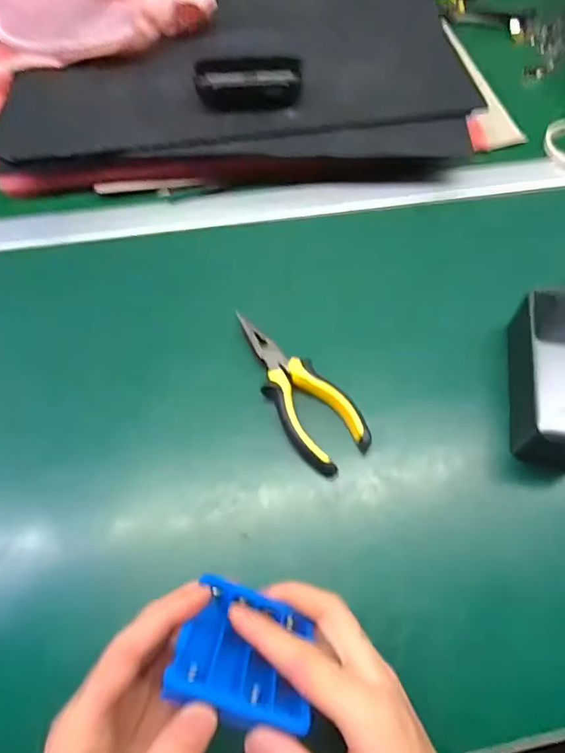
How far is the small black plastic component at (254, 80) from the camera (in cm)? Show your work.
Edges: (194, 86), (302, 82)
Actual size ≈ 11.1 cm
Size in the image = √((302 - 194)² + (86 - 82)²) = 108 px
Focal length ≈ 450 px
Depth = focal length × actual size / size in the image = 450 × 11.1 / 108 = 46.2 cm
